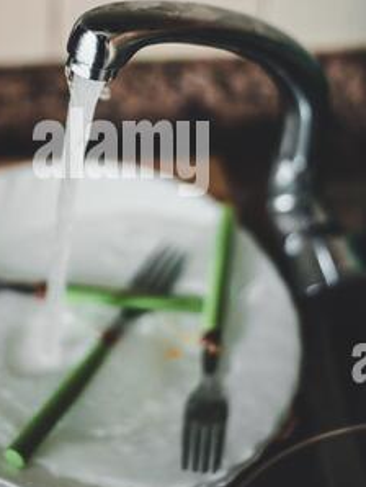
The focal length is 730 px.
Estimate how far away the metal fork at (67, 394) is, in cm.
50.2
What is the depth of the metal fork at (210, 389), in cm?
49.0
